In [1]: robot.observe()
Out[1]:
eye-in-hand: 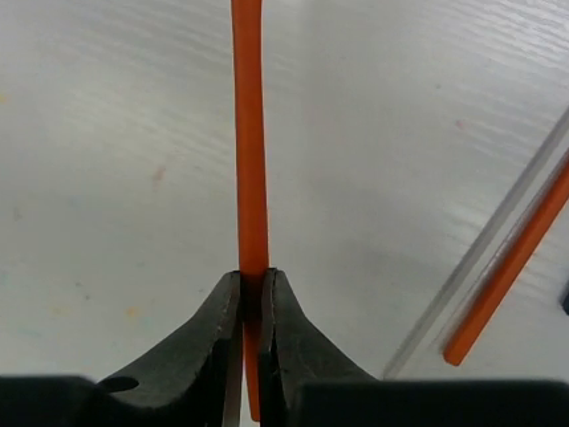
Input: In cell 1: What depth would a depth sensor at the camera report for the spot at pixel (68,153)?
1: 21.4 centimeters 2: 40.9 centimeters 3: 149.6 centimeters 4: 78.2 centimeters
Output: 1
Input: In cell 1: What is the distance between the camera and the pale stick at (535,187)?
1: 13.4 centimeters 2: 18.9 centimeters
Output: 2
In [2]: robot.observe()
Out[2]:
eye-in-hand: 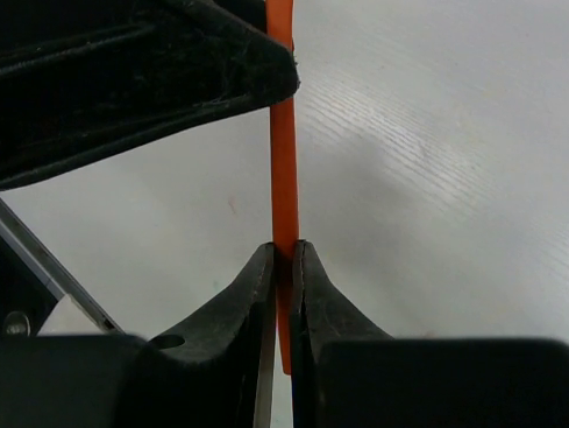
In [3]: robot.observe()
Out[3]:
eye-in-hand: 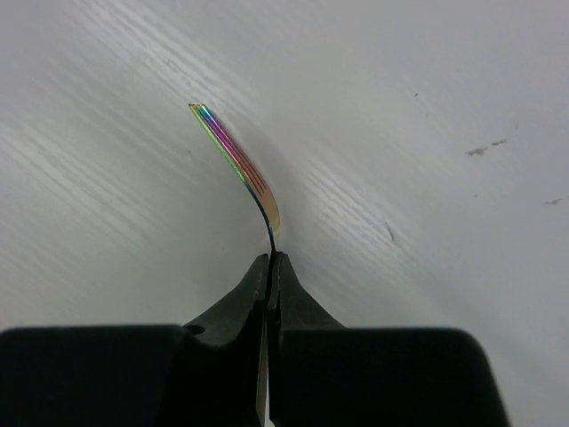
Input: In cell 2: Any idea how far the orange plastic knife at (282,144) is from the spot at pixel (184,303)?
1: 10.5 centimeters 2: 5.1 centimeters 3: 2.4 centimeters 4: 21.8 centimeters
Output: 4
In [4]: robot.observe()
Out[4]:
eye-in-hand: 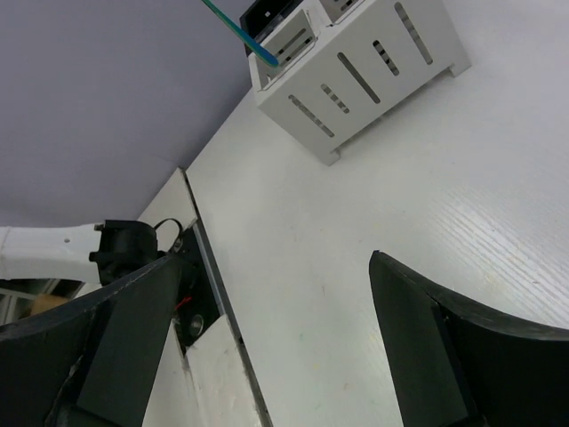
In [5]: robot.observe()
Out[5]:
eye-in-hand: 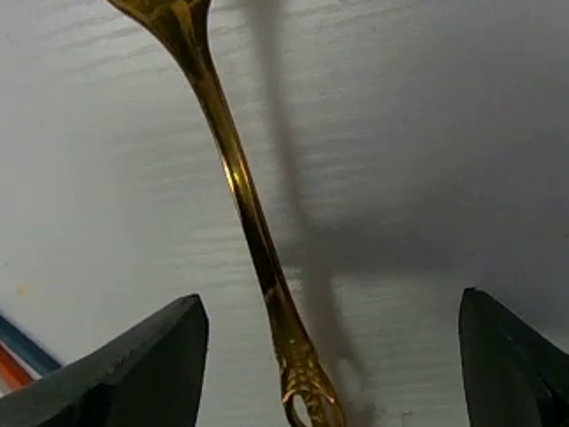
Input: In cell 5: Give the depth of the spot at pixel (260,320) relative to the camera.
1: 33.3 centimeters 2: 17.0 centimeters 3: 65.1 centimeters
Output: 2
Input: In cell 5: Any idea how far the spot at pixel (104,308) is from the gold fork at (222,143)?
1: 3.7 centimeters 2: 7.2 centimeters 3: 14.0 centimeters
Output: 2
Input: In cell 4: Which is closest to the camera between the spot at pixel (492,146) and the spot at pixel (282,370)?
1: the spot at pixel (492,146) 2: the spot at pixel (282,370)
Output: 1
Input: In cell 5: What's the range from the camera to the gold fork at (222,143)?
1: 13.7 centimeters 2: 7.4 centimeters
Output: 1
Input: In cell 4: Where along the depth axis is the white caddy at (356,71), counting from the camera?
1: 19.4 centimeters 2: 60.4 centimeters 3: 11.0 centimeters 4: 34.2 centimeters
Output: 4
